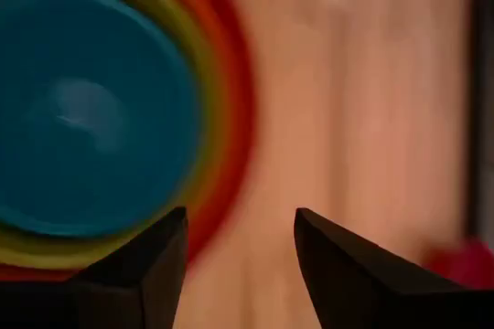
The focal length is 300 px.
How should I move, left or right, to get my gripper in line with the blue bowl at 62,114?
left
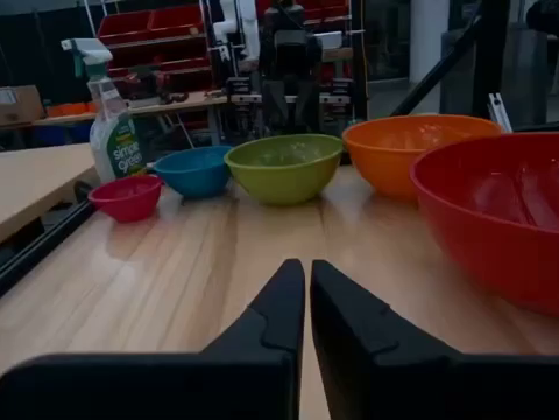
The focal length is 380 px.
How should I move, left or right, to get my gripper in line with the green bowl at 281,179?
left
